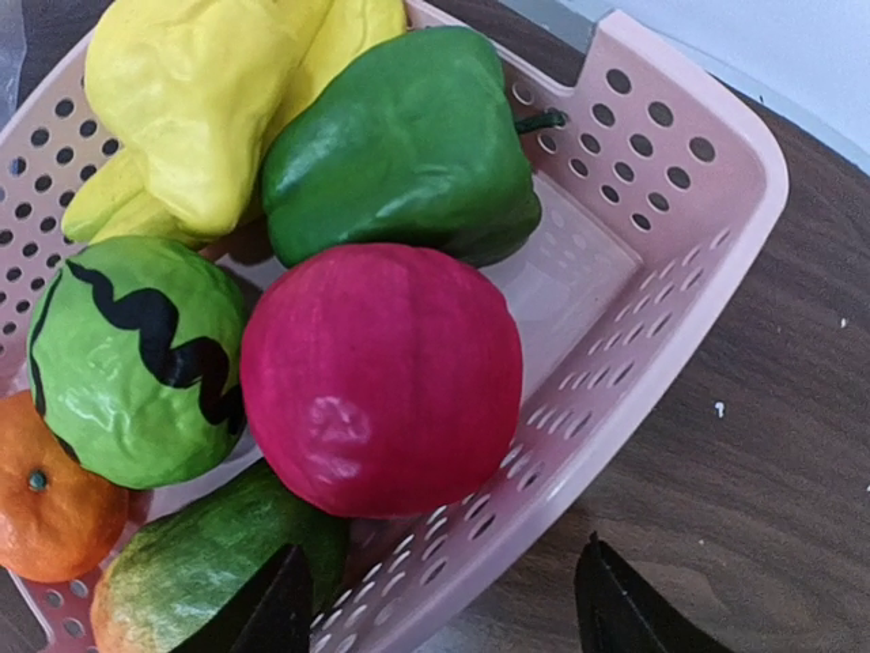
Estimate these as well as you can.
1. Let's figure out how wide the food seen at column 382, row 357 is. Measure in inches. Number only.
3
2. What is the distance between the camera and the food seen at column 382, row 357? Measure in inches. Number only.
4
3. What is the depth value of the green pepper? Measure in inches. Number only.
4
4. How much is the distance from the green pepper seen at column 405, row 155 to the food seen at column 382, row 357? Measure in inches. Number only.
2
